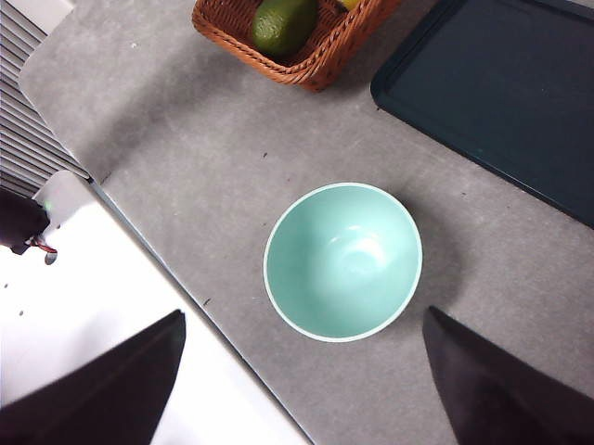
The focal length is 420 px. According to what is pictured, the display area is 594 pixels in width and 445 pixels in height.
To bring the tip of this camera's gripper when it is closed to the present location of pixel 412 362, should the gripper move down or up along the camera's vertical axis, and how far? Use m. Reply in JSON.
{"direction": "down", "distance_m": 0.077}

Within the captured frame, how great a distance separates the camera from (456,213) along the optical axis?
34.2 centimetres

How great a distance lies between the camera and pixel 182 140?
0.483m

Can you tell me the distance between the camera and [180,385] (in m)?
0.374

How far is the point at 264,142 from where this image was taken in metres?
0.439

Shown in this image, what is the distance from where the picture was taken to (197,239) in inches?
16.74

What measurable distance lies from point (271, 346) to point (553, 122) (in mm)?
294

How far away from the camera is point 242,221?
1.360 ft

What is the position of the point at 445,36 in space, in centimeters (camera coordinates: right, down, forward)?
(13.4, -17.6, 40.0)

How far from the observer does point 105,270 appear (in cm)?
45.3

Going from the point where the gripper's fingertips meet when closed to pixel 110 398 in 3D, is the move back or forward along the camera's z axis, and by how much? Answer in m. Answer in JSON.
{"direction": "back", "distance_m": 0.039}

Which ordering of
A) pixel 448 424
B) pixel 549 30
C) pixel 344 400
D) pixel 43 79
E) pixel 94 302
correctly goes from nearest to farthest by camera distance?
1. pixel 448 424
2. pixel 344 400
3. pixel 549 30
4. pixel 94 302
5. pixel 43 79

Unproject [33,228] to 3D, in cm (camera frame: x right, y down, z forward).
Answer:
(-32.6, 0.9, 50.7)

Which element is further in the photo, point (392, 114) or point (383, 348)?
point (392, 114)

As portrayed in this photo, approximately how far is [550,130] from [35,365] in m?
0.540

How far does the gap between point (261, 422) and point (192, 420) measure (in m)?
0.065

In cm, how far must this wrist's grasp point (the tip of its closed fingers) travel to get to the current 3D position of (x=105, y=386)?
5.7

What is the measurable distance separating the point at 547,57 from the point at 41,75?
677mm

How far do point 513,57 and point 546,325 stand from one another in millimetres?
229

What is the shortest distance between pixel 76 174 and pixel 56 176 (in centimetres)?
3.2

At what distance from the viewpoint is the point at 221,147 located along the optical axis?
18.00 inches

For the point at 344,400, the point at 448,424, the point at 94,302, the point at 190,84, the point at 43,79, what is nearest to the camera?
the point at 448,424

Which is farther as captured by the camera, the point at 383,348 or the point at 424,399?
the point at 383,348

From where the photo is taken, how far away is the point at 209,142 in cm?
46.7

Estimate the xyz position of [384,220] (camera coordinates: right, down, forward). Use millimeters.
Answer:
(64, -1, 334)

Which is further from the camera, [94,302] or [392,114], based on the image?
[94,302]

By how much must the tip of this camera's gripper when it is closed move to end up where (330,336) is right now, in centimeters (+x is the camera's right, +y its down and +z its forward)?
(1.7, 4.9, 16.4)
